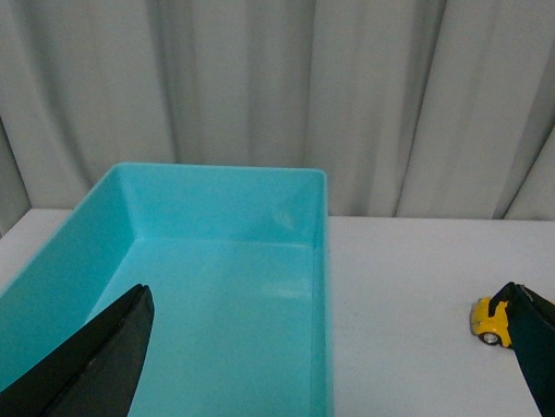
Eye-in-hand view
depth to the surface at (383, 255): 51.9 cm
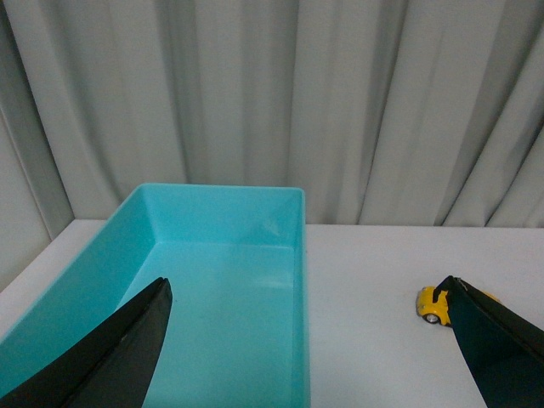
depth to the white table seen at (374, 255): 52.0 cm
